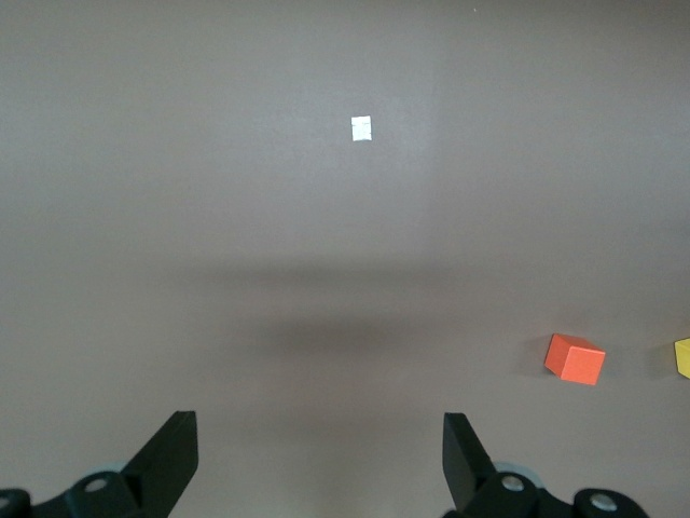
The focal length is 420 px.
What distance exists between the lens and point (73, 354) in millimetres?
584

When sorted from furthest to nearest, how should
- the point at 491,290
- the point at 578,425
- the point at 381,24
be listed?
the point at 578,425 → the point at 491,290 → the point at 381,24

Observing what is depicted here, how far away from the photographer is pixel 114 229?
1.815ft

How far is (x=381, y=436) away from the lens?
2.026 feet

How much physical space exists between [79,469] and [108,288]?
0.29 m

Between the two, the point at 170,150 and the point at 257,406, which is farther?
the point at 257,406

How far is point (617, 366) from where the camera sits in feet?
1.99

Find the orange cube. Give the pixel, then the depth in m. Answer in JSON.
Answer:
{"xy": [576, 359], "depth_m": 0.547}

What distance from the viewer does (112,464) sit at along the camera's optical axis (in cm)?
61.6

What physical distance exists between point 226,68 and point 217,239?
0.22m

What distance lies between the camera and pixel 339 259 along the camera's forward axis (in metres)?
0.57

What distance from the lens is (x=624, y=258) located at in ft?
1.89

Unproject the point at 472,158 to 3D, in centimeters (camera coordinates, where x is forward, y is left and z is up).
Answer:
(54.6, -16.3, 13.8)

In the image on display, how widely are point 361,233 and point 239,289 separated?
183 mm

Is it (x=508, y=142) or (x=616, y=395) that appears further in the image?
(x=616, y=395)

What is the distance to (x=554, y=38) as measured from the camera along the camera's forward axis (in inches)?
20.50

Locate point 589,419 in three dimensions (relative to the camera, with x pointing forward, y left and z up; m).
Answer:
(0.621, -0.361, -0.233)

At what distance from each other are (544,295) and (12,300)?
28.99 inches
